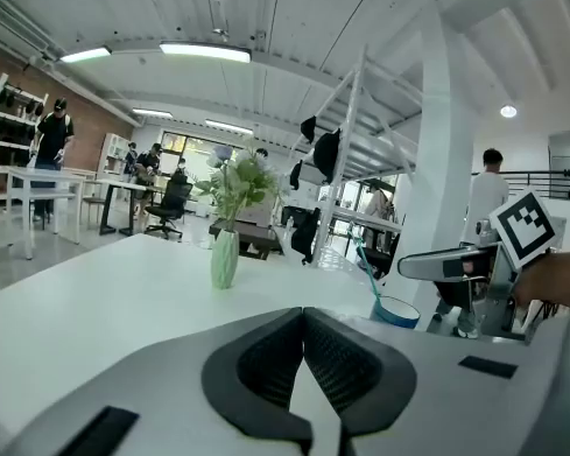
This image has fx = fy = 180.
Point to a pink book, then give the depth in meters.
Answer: not in this picture
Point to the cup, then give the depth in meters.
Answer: (396, 311), 0.24m
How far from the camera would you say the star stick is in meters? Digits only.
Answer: star stick not found
